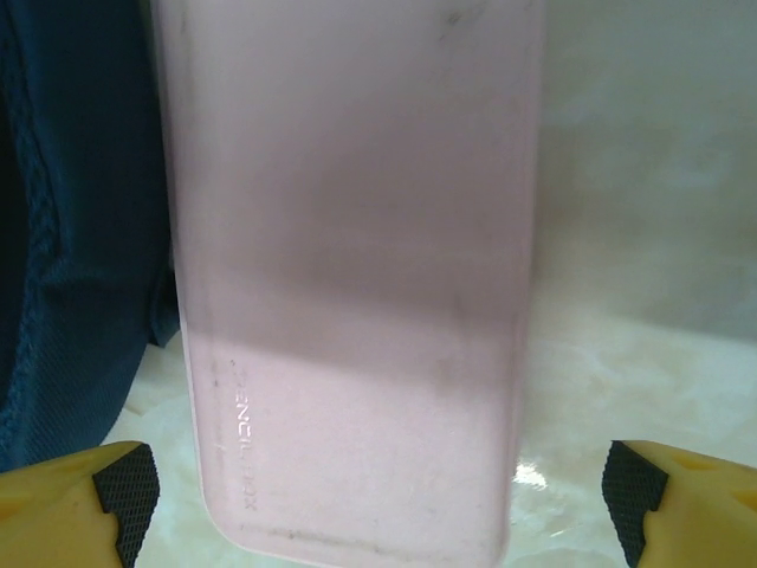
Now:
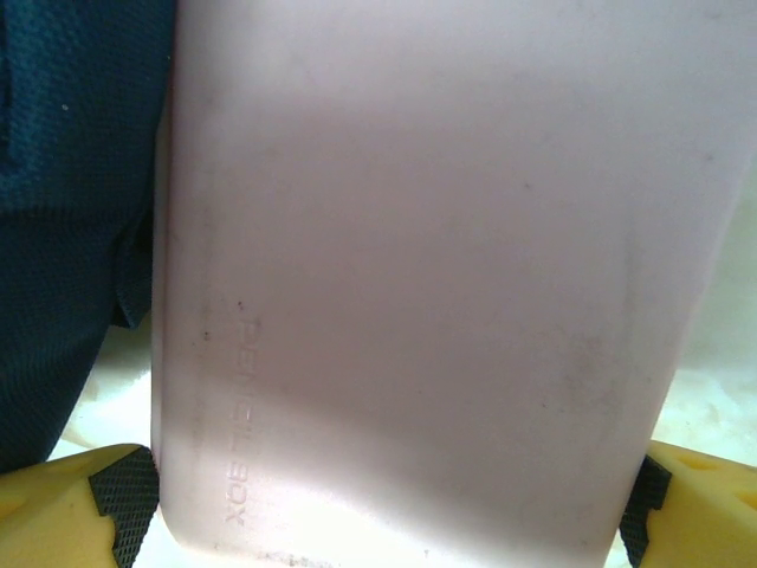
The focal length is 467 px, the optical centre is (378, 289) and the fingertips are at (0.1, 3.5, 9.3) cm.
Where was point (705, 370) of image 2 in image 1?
[580, 347]
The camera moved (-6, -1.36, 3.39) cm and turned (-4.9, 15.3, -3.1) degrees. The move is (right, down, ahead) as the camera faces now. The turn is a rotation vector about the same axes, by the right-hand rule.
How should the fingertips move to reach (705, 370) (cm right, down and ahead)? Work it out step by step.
In image 1: (580, 347)
Lens distortion: small
With the camera's turn undone = (580, 347) rotated by (4.9, -15.3, 3.1) degrees = (441, 311)
Parallax in x = 441 − 705 = -264 px
Pixels from centre = 441 − 378 = 63 px
Depth = (focal length × move right − pixels from centre × move ahead) ÷ parallax = (467 × (-6) − 63 × 3.39) ÷ (-264) = (-2802 − 213.57) ÷ (-264) = -3015.57 ÷ (-264) = 11.4 cm
Right of the camera = (x − centre x) × depth ÷ focal length = (705 − 378) × 11.4 ÷ 467 = 8.0 cm
Down from the camera = (y − centre y) × depth ÷ focal length = (370 − 289) × 11.4 ÷ 467 = 2.0 cm
From the fingertips = (right, down, depth) − fingertips = (8.0, 2.0, 11.4) − (0.1, 3.5, 9.3) = (7.9, -1.5, 2.1) cm
Between the fingers? no
